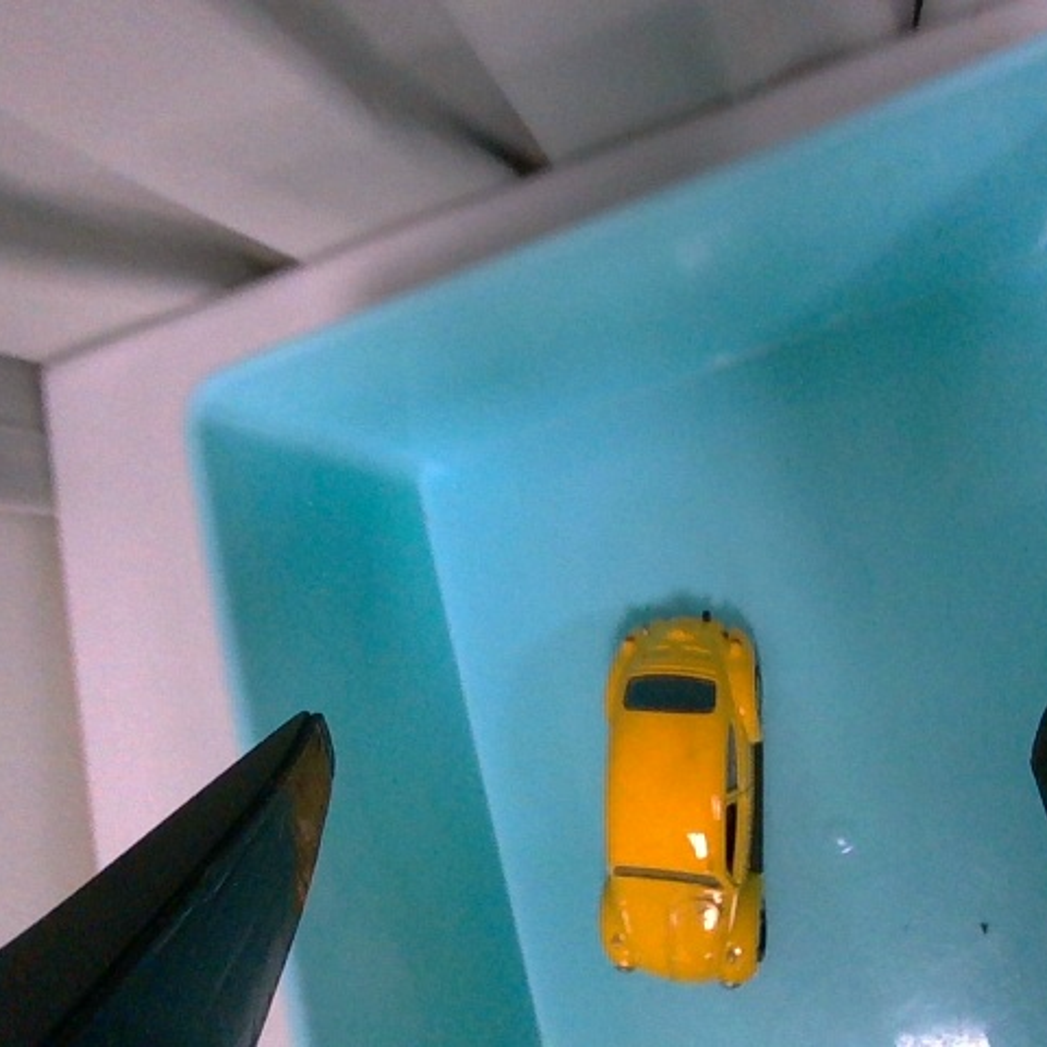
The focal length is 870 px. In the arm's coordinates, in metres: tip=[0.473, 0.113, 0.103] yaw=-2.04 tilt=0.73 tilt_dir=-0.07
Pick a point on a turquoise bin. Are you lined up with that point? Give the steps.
Turquoise bin: pixel (912, 393)
Going straight down, the gripper lands at: (799, 686)
Offset right in the picture ≈ 0.035 m
Offset up in the picture ≈ 0.090 m
Picture right, in the arm's axes = (cos(yaw), sin(yaw)) = (cos(-2.04), sin(-2.04)) = (-0.452, -0.892)
Picture up, in the arm's axes = (-sin(yaw), cos(yaw)) = (0.892, -0.452)
Move = offset right × picture right + offset up × picture up = 0.035 × (-0.452, -0.892) + 0.090 × (0.892, -0.452) = (0.064, -0.072) m
Goal = tip + move = (0.473, 0.113) + (0.064, -0.072) = (0.537, 0.041) m
Distance to move = √(0.064² + (-0.072)²) = 0.096 m
Lined up (within 0.02 m)? 0.096 ≥ 0.02, so no
